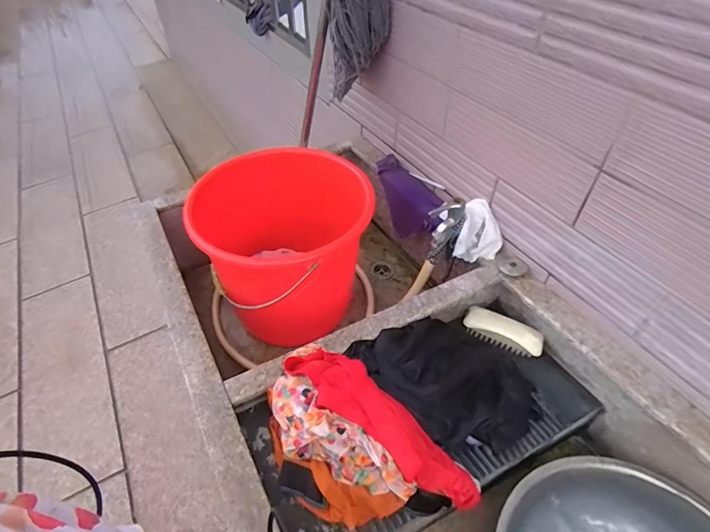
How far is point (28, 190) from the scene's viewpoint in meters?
2.04

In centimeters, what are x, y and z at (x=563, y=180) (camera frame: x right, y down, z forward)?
(29.6, -12.2, 64.2)

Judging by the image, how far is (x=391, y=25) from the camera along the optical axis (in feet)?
2.62

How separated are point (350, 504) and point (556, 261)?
476 millimetres

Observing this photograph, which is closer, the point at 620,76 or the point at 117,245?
the point at 620,76

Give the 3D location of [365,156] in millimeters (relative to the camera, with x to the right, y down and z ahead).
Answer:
(22, -263, 1017)

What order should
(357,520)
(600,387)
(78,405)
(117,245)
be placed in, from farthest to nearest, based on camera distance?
(117,245)
(78,405)
(600,387)
(357,520)

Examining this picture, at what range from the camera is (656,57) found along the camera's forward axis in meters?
0.48

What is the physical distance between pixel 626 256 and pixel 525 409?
262 mm

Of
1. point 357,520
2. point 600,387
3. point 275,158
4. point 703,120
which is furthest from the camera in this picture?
point 275,158

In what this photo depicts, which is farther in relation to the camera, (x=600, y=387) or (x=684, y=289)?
(x=600, y=387)

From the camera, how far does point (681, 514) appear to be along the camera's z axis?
1.988ft

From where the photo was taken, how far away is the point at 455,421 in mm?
604

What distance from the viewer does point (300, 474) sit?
1.788 ft

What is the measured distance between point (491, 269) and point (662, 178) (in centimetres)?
28.1

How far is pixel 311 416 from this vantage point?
20.64 inches

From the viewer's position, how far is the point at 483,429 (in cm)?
60.1

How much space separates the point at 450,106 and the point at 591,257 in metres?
0.35

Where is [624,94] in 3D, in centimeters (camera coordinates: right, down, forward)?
(30.7, -19.7, 52.2)

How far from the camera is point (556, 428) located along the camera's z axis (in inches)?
26.91

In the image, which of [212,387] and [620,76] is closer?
[620,76]

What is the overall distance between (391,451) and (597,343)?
356 mm

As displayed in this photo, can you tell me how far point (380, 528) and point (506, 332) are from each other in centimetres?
38.6
